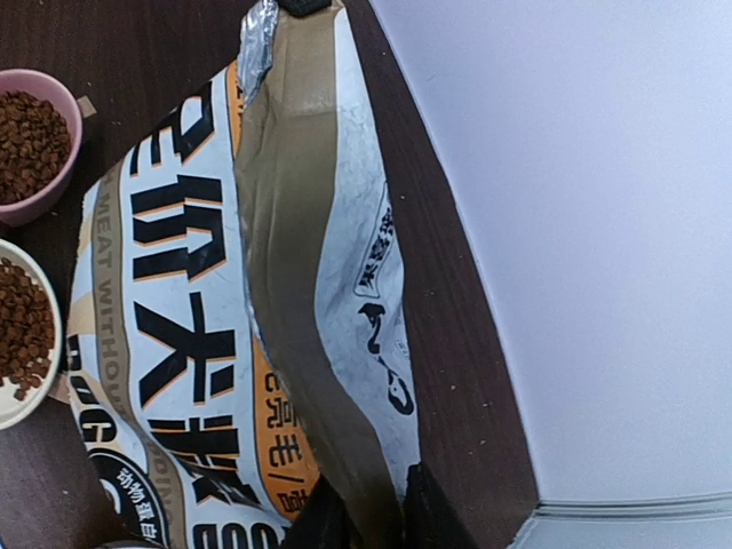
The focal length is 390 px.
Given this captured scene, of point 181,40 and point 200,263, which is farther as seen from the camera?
point 181,40

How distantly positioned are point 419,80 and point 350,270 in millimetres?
674

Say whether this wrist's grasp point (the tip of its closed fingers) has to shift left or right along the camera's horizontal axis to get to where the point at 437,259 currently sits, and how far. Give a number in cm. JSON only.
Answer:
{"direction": "right", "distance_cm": 9.6}

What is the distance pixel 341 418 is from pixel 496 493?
23.28 inches

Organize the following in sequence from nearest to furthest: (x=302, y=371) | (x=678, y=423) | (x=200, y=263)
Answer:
(x=302, y=371)
(x=200, y=263)
(x=678, y=423)

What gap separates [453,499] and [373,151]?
50.3 centimetres

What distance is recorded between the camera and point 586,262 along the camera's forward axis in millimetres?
544

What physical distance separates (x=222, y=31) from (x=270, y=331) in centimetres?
48.4

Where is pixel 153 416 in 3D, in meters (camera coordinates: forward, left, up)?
(0.116, 0.077, -0.051)

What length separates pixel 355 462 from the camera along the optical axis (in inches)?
3.01

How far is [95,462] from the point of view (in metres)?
0.13

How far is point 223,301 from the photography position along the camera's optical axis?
5.10 inches

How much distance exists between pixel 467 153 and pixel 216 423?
2.071 feet

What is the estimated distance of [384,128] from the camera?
22.63 inches

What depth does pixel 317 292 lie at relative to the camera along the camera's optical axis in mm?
103

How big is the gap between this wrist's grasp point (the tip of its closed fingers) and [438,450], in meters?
0.43

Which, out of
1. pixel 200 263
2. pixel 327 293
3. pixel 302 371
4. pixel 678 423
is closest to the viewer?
pixel 302 371

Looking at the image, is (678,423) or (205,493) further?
(678,423)

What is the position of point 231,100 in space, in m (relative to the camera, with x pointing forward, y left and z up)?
(0.133, 0.054, 0.066)

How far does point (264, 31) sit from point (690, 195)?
1.876 feet

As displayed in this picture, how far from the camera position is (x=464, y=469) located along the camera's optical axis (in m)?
0.50

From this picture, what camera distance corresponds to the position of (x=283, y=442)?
4.26 inches

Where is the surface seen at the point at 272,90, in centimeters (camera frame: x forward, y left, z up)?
(12.0, 3.4, 6.2)

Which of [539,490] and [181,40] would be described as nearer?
[181,40]

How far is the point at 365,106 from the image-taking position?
123 mm

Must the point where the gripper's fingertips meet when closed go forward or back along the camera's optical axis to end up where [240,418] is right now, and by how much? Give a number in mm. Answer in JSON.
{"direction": "forward", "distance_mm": 21}

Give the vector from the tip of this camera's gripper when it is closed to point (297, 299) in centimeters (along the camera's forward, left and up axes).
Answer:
(0.5, 2.0, 4.8)
